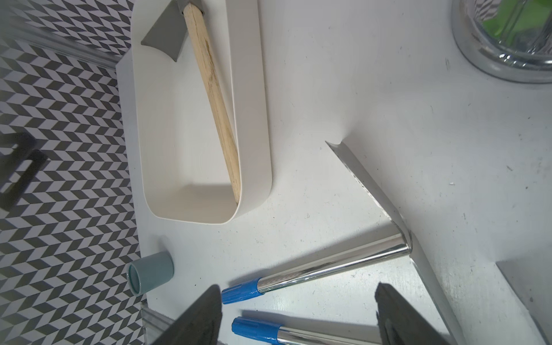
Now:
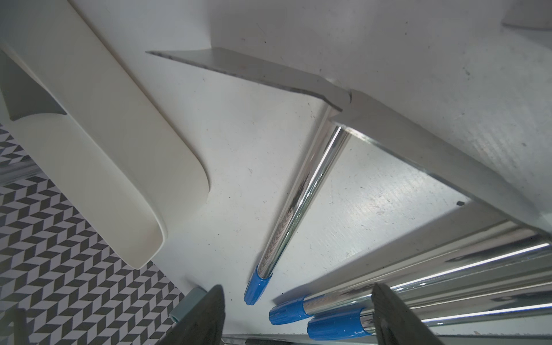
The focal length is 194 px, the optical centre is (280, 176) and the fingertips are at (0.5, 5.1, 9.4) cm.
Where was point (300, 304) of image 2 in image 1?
[275, 330]
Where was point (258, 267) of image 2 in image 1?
[260, 281]
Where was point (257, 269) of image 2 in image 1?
[258, 281]
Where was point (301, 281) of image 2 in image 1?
[282, 310]
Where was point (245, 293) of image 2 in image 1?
[225, 292]
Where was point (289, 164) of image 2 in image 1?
[340, 234]
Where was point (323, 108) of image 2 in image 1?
[388, 226]
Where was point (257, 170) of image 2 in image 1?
[313, 219]
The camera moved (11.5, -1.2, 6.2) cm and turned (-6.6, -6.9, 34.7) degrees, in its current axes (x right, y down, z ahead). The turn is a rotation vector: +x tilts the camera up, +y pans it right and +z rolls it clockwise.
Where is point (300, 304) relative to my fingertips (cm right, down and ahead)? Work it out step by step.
Match in image 1: (275, 330)
Lens distortion: small, but non-square pixels can throw off triangulation
Depth by eye ≈ 25.7 cm
Right of the camera ≈ 2.6 cm
Down from the camera ≈ 16.0 cm
From the fingertips = (right, down, depth) - fingertips = (2.6, 16.0, 25.7) - (0.5, 5.1, 9.4) = (2.1, 10.9, 16.3) cm
If I closed now, would that point be between the fingertips? no
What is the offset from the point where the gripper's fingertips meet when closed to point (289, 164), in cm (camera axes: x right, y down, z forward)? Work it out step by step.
Match in image 1: (340, 234)
Lens distortion: small
Corrected for the turn = (340, 234) rotated by (6.6, 6.9, -34.7) degrees = (381, 161)
Parallax in x = 381 - 289 = 92 px
Pixels from centre = 381 - 280 = 101 px
Depth = (focal length · move right - pixels from centre · move ahead) / parallax = (194 · 11.5 - 101 · 6.2) / 92 = (2231 - 626.2) / 92 = 1604.8 / 92 = 17.4 cm
Right of the camera = (x - centre x) · depth / focal length = (289 - 280) · 17.4 / 194 = 0.8 cm
Down from the camera = (y - centre y) · depth / focal length = (164 - 176) · 17.4 / 194 = -1.1 cm
From the fingertips = (right, down, depth) - fingertips = (0.8, -1.1, 17.4) - (0.5, 5.1, 9.4) = (0.3, -6.2, 8.0) cm
If I closed now, would that point be between the fingertips? no
